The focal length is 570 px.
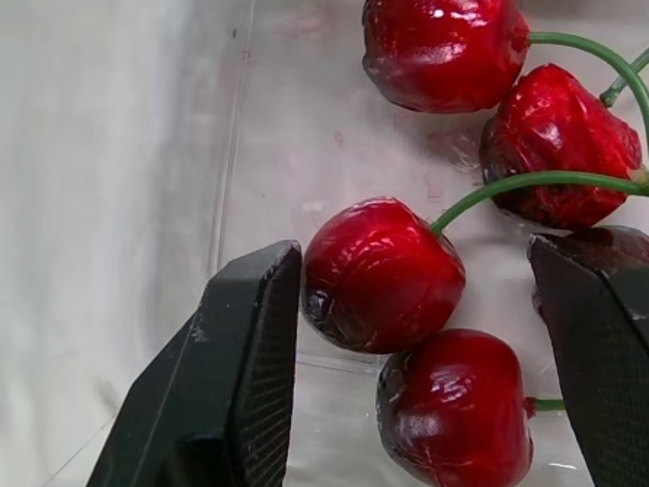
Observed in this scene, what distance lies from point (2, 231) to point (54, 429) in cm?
4.8

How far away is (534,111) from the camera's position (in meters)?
0.09

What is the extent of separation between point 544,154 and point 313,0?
0.06m

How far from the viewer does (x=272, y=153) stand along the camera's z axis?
0.411 feet

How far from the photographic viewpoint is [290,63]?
4.80 inches

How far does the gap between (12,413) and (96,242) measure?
4.7 centimetres

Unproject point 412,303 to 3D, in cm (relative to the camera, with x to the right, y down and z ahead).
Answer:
(1.6, 1.1, 10.3)

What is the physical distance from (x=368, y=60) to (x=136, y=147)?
5.7cm

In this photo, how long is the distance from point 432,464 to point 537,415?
0.03 metres

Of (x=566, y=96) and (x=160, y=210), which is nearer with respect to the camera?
(x=566, y=96)

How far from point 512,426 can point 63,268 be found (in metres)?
0.10

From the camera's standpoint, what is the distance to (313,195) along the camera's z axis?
125 mm

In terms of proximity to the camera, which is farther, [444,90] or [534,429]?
[534,429]

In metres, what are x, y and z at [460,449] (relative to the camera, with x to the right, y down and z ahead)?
(0.023, 0.036, 0.099)

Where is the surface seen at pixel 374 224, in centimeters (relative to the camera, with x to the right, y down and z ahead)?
(0.9, -0.4, 10.5)

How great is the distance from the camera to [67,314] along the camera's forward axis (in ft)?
0.45

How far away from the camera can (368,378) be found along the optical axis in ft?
0.41

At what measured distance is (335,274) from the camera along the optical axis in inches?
4.09

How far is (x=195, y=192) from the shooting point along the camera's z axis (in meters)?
0.13

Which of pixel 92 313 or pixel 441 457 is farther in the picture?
pixel 92 313

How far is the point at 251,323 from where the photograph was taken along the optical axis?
72 millimetres
